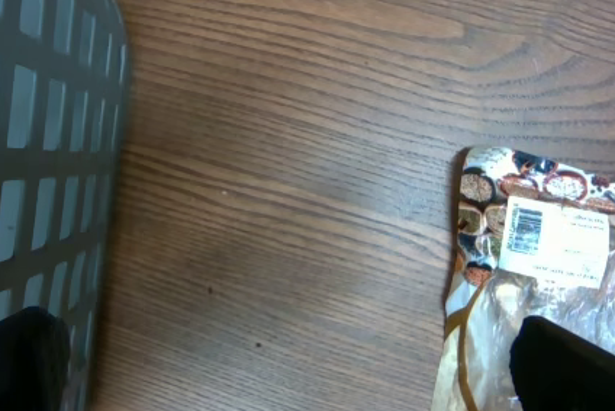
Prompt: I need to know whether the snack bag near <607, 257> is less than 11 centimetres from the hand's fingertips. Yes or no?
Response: No.

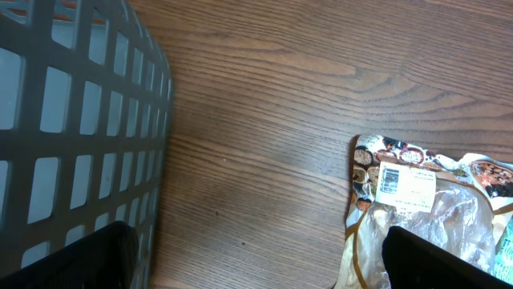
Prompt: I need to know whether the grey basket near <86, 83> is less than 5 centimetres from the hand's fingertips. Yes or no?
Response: No.

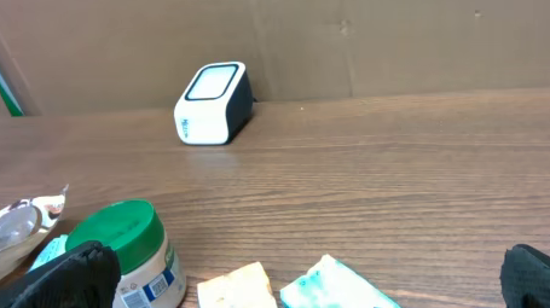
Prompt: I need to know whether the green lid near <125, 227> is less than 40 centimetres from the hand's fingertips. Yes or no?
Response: Yes.

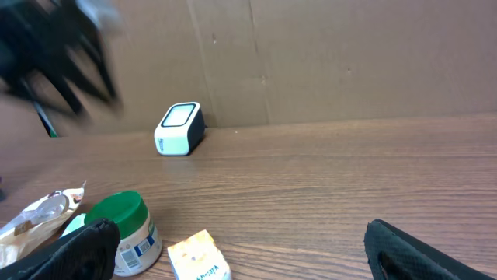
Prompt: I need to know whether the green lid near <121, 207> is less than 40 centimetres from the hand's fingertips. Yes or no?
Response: Yes.

